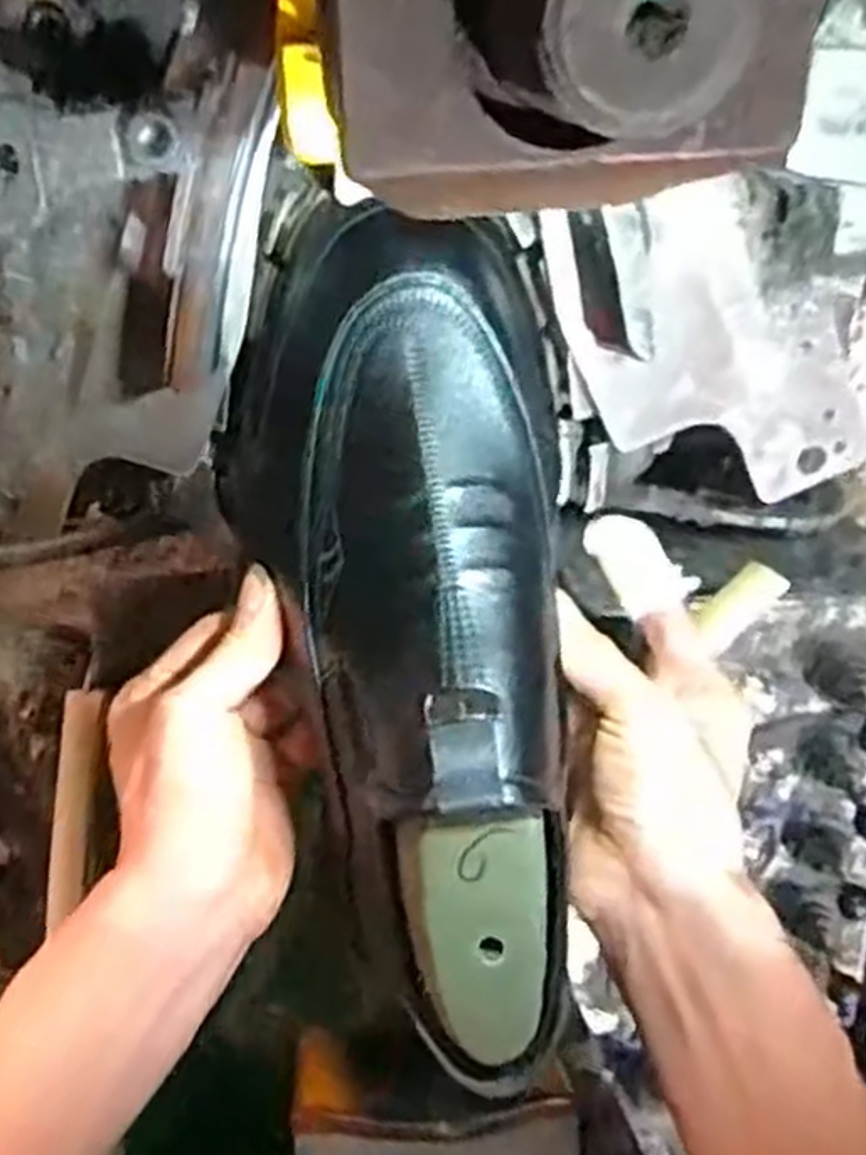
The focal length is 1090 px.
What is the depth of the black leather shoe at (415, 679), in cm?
39.0
